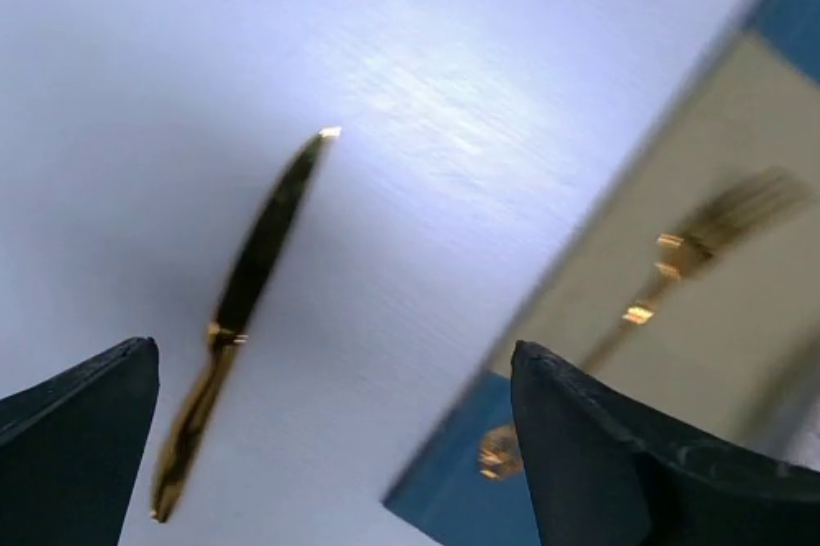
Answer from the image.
(1) gap between jaw tips and the gleaming gold metal fork at pixel (768,195)? Give it in mm. Just the number.
Solution: 264
